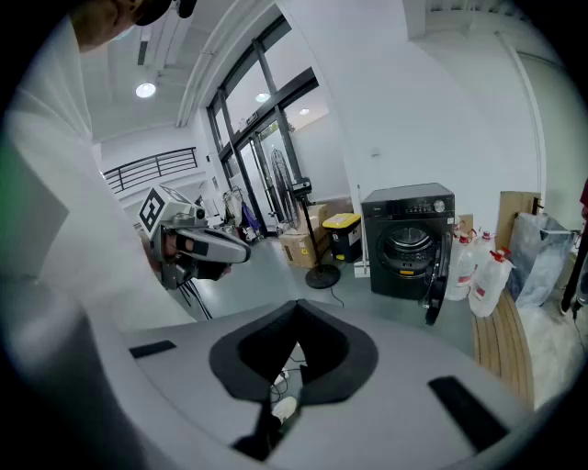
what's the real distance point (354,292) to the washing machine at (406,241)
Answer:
0.69 m
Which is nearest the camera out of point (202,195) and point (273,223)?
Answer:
point (273,223)
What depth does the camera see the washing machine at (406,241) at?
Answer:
0.86 m
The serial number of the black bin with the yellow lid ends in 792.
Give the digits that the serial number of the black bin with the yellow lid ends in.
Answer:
The bin's serial number ends in 792.
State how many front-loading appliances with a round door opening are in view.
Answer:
There is one front-loading appliance with a round door opening.
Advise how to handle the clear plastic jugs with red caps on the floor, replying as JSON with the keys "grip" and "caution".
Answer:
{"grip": "Hold a jug by its handle and keep it upright while lifting.", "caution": "Check that the red cap is tight and lift slowly, as the jug may be heavy if full."}
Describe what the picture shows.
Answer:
A wide-angle view past a gripper shows a bright white room with tall dark-framed windows, a person in white holding a handheld device with a patterned marker, and assorted items along the walls.
